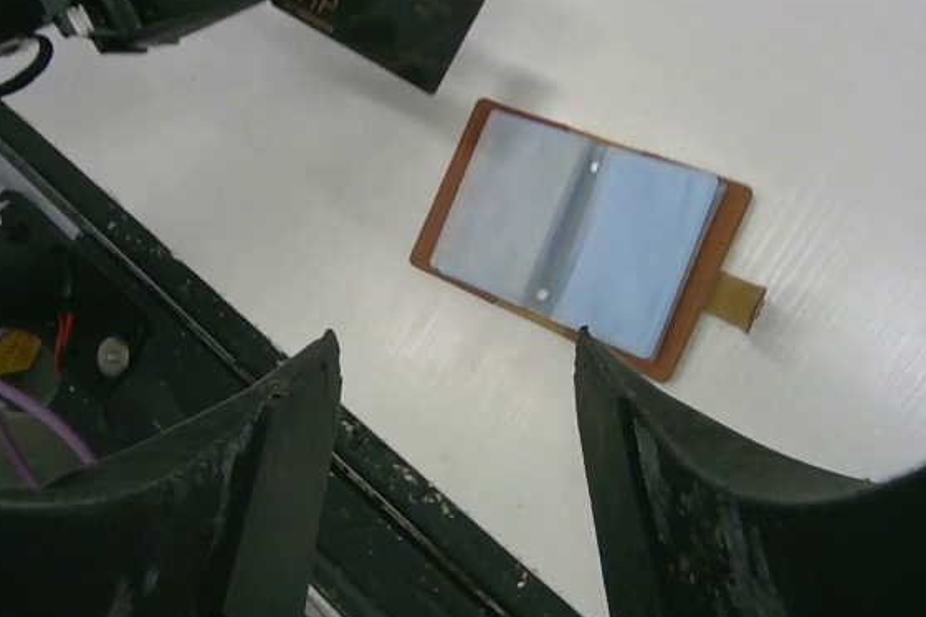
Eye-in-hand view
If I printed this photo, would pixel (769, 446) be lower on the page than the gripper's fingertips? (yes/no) yes
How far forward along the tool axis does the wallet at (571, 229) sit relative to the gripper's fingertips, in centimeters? ~15.2 cm
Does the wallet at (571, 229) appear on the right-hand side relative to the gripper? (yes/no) yes
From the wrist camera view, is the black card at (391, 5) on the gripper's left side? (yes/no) yes
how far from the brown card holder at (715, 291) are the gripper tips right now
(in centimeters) ~20.4 cm
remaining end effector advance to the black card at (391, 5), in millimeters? ~201 mm
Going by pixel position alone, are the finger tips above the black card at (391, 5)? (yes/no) no
